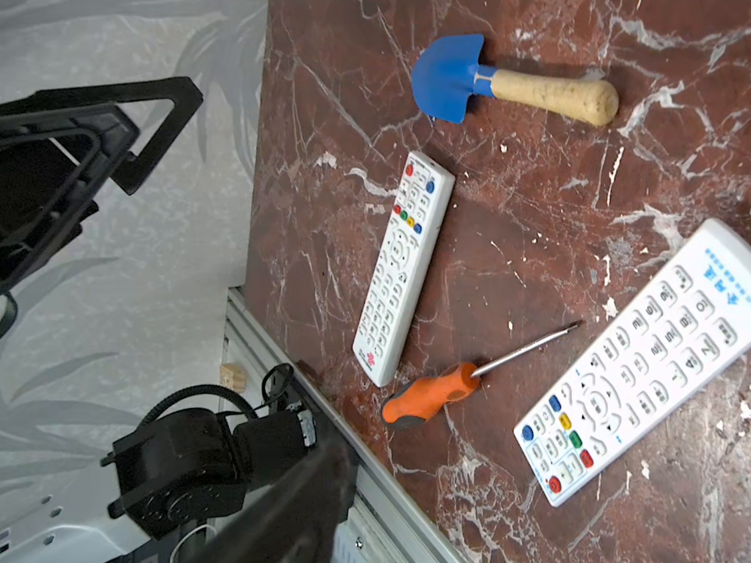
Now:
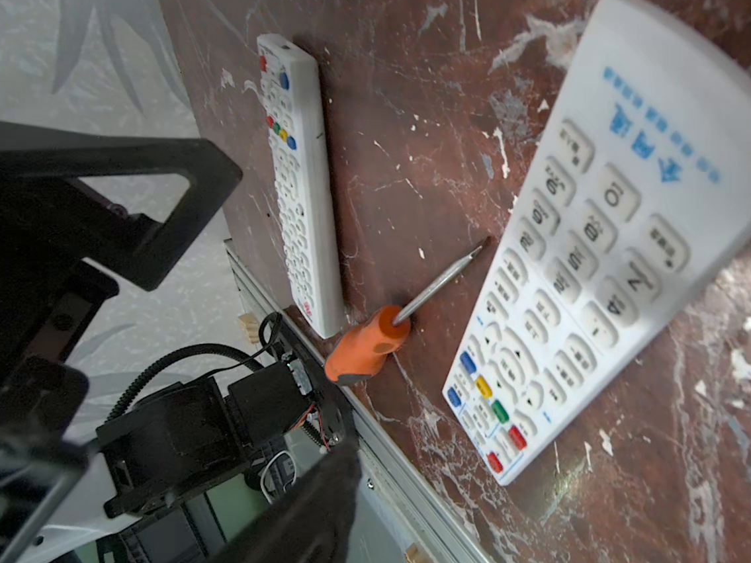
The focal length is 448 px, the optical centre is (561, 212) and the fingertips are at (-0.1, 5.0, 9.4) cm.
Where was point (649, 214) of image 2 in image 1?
[718, 317]
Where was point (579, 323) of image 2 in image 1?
[663, 373]
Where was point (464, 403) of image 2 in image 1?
[538, 436]
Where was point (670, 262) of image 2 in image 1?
[727, 341]
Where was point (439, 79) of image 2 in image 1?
[568, 218]
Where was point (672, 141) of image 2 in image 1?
[735, 286]
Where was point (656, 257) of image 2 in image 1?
[719, 338]
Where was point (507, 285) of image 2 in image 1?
[613, 348]
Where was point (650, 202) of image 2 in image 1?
[719, 311]
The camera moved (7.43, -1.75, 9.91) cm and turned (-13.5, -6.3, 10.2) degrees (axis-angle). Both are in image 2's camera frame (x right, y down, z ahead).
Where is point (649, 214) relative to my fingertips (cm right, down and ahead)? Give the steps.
In image 1: (718, 317)
Lens distortion: small
Without the rotation = (718, 317) rotated by (13.5, 6.3, -10.2) degrees = (779, 178)
Parallax in x = 779 - 649 = 130 px
Pixels from centre = 779 - 561 = 218 px
Depth = (focal length * move right - pixels from centre * move ahead) / parallax = (448 * 7.43 - 218 * 9.91) / 130 = (3328.64 - 2160.38) / 130 = 1168.26 / 130 = 9.0 cm
Right of the camera = (x - centre x) * depth / focal length = (649 - 561) * 9.0 / 448 = 1.8 cm
Down from the camera = (y - centre y) * depth / focal length = (214 - 212) * 9.0 / 448 = 0.0 cm
Offset = (right, down, depth) - fingertips = (1.8, 0.0, 9.0) - (-0.1, 5.0, 9.4) = (1.9, -5.0, -0.4) cm
Between the fingers? no
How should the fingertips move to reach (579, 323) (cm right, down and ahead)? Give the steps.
In image 1: (663, 373)
Lens distortion: small
Without the rotation = (663, 373) rotated by (13.5, 6.3, -10.2) degrees = (727, 241)
Parallax in x = 727 - 579 = 148 px
Pixels from centre = 727 - 561 = 166 px
Depth = (focal length * move right - pixels from centre * move ahead) / parallax = (448 * 7.43 - 166 * 9.91) / 148 = (3328.64 - 1645.06) / 148 = 1683.58 / 148 = 11.4 cm
Right of the camera: about 0.5 cm
Down from the camera: about 2.6 cm
Offset = (right, down, depth) - fingertips = (0.5, 2.6, 11.4) - (-0.1, 5.0, 9.4) = (0.6, -2.4, 2.0) cm
Between the fingers? no
